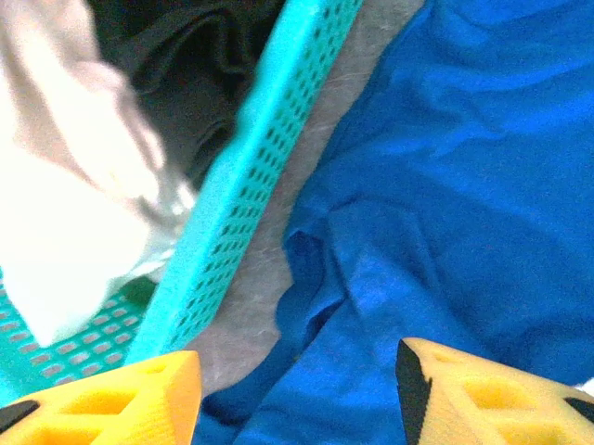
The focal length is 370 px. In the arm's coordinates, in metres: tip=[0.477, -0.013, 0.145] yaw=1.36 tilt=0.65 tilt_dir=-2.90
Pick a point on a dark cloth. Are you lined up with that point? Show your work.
Dark cloth: pixel (186, 74)
Spot straight below the gripper: (361, 312)
Error right in the picture ≈ -0.045 m
Error up in the picture ≈ 0.093 m
Picture right, in the arm's axes = (cos(yaw), sin(yaw)) = (cos(1.36), sin(1.36)) = (0.209, 0.978)
Picture up, in the arm's axes = (-sin(yaw), cos(yaw)) = (-0.978, 0.209)
Move = error right * picture right + error up * picture up = -0.045 * (0.209, 0.978) + 0.093 * (-0.978, 0.209) = (-0.100, -0.025) m
New position = tip + move = (0.477, -0.013) + (-0.100, -0.025) = (0.377, -0.038) m
Distance to move = sqrt((-0.100)^2 + (-0.025)^2) = 0.103 m
Lined up (within 0.02 m)? 0.103 >= 0.02, so no
